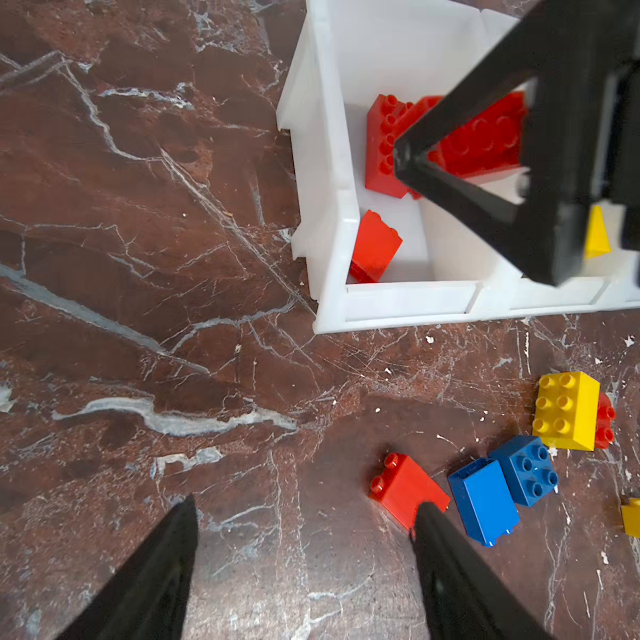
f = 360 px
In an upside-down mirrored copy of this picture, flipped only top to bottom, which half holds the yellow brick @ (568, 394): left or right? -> Right
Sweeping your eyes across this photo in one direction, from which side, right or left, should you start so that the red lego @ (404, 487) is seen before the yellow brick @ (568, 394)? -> Left
